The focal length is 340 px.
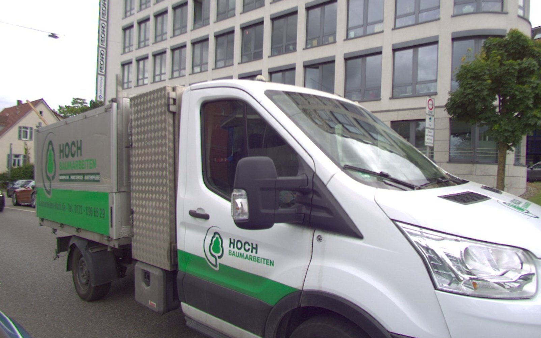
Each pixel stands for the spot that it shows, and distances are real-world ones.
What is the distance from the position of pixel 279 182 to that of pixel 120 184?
1.68 metres

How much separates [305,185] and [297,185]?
6cm

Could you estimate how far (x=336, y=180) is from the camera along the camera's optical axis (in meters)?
2.56

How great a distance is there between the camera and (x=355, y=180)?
9.60 ft

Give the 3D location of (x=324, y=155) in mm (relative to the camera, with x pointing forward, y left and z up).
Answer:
(3623, -582, 142)

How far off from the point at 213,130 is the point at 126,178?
108 cm

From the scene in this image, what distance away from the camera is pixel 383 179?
10.3ft

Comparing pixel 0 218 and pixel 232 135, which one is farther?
pixel 0 218

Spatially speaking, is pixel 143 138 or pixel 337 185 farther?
pixel 143 138

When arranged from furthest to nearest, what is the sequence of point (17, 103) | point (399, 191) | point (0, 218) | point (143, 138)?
point (17, 103)
point (0, 218)
point (143, 138)
point (399, 191)

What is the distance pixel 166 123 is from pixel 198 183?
1.96 ft

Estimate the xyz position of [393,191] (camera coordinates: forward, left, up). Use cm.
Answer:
(252, -93, -17)

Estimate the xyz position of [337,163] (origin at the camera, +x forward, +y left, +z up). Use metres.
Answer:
(3.55, -0.71, 0.06)

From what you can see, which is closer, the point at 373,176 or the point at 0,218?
the point at 373,176

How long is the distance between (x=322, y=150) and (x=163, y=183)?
166cm

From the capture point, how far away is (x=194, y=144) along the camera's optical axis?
2.59m

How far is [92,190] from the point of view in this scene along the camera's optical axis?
12.1ft

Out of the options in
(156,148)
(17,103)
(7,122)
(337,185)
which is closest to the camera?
(337,185)

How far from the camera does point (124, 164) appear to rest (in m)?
3.25

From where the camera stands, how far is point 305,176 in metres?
2.68

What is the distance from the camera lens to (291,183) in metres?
2.52

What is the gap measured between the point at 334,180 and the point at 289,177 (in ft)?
1.14

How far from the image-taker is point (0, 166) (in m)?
46.2
